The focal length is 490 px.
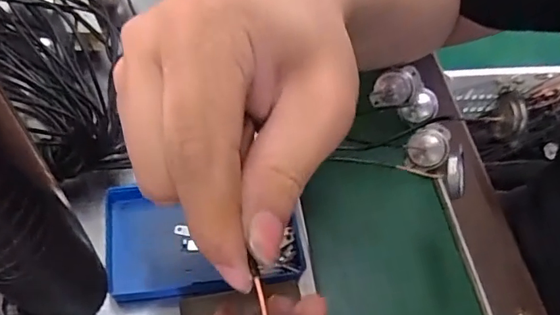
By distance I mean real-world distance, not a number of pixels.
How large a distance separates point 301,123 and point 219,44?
0.037 m

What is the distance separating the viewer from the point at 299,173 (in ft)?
0.508

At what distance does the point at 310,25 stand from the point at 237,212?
0.073 m

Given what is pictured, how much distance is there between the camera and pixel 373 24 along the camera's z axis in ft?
0.917

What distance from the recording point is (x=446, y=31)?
1.207 feet

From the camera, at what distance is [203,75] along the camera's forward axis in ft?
0.448

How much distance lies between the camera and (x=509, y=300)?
12.48 inches

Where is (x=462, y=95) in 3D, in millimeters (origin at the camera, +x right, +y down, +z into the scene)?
(399, -134, 1181)

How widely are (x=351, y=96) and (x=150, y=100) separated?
66mm

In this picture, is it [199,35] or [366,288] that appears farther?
[366,288]

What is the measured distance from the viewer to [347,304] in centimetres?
30.6

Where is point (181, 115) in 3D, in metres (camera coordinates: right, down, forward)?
(-0.028, -0.012, 0.135)

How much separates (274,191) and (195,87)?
3.9 cm

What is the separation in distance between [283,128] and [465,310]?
8.54 inches

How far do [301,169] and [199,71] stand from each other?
44 mm

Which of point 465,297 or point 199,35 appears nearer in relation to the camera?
point 199,35

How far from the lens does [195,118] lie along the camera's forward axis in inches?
5.24

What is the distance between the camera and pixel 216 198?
0.133m

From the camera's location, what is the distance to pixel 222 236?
13.4 cm

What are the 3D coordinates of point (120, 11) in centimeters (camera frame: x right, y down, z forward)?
(-14.5, -13.0, 43.5)
